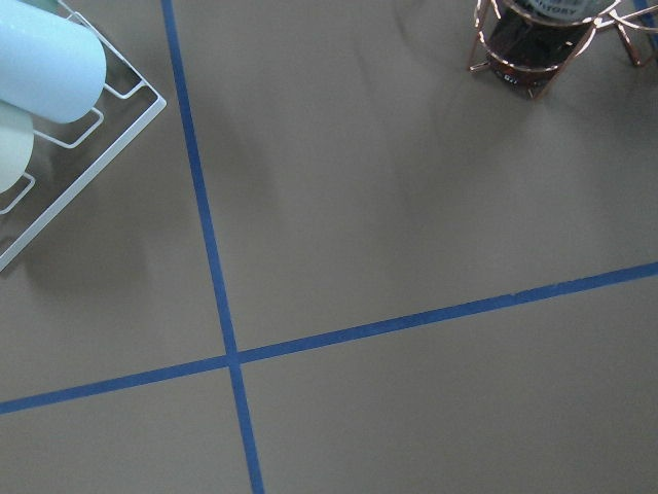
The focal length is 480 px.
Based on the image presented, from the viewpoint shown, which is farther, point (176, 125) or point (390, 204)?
point (176, 125)

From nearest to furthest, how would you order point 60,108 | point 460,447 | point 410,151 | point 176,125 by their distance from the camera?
point 60,108 → point 460,447 → point 410,151 → point 176,125

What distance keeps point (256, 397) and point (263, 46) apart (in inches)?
12.23

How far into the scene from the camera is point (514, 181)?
1.289 ft

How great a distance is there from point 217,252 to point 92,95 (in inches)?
6.06

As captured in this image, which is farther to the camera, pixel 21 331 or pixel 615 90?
pixel 21 331

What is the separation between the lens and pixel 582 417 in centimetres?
36.3

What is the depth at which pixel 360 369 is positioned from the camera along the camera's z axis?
39.0cm

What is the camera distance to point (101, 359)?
0.42 metres

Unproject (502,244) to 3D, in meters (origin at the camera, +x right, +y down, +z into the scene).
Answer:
(0.140, -0.004, 0.388)

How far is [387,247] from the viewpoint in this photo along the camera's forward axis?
1.310 feet

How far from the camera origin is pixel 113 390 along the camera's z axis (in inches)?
16.24

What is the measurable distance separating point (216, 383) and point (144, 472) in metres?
0.10

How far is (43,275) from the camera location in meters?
0.43

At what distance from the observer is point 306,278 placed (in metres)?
0.40

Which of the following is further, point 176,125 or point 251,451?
point 176,125

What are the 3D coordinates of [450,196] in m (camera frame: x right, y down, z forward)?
(0.101, -0.045, 0.398)

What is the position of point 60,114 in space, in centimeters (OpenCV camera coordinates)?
(-19.7, -9.9, 34.9)

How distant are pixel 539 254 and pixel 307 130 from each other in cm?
22.0

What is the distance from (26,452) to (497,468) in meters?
0.40

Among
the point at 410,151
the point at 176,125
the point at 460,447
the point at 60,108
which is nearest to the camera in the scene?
the point at 60,108

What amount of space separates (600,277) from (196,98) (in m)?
0.38

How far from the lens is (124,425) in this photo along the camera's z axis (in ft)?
1.34
